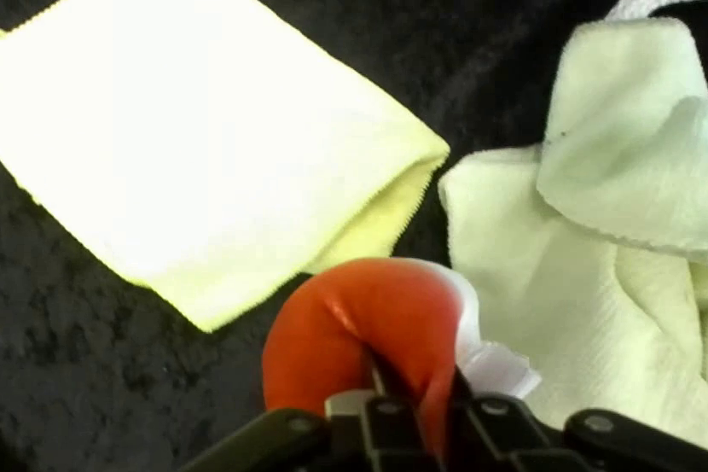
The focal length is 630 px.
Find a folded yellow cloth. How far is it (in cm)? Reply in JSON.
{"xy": [221, 148], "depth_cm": 26.6}
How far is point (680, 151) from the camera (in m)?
0.210
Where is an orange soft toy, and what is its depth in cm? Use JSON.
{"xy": [333, 327], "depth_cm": 16.3}
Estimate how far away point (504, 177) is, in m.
0.265
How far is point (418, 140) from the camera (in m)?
0.265
